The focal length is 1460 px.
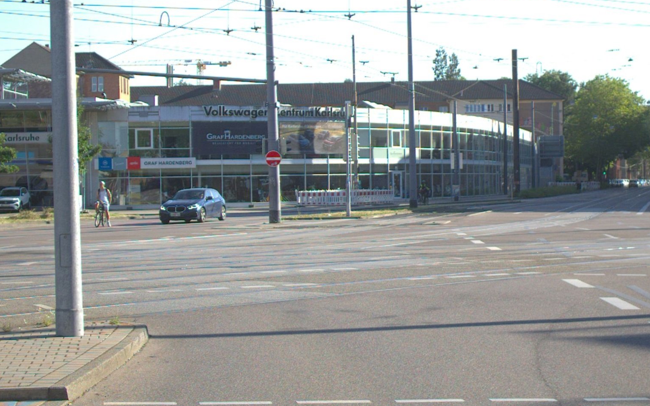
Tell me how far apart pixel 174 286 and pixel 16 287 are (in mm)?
2463

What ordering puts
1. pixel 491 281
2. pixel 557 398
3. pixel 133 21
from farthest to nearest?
pixel 133 21 → pixel 491 281 → pixel 557 398

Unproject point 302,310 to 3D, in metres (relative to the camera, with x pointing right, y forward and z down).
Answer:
(-0.28, 17.86, 1.30)

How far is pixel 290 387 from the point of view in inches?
446

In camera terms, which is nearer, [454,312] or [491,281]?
[454,312]

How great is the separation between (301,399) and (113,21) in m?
24.1

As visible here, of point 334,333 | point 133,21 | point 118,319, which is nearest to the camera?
point 334,333

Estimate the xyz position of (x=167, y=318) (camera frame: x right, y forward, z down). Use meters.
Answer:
(-1.81, 16.79, 1.32)

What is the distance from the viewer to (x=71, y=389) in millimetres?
10382

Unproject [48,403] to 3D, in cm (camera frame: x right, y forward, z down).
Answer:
(-192, 1021, 139)

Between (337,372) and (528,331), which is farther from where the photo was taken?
(528,331)

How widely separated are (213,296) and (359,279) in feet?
11.9

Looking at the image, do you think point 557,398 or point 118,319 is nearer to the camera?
point 557,398

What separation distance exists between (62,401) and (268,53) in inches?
1633

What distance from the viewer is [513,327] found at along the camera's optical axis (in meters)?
16.2

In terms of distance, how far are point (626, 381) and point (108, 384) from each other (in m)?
4.20

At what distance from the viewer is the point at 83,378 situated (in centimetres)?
1086

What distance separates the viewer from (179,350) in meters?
13.7

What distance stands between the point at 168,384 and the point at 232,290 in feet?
31.0

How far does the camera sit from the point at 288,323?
53.7 feet

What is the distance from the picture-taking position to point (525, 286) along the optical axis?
21.3 meters

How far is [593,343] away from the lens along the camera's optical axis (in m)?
14.9

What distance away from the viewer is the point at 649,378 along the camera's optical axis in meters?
12.2
